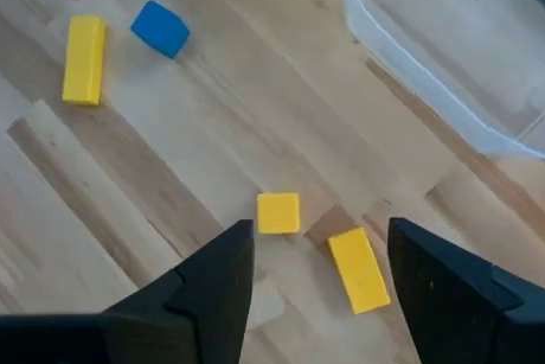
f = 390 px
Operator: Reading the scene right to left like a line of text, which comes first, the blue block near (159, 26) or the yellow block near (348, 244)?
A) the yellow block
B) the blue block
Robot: A) the yellow block
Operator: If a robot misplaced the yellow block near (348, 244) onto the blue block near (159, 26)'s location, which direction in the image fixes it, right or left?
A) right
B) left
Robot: A) right
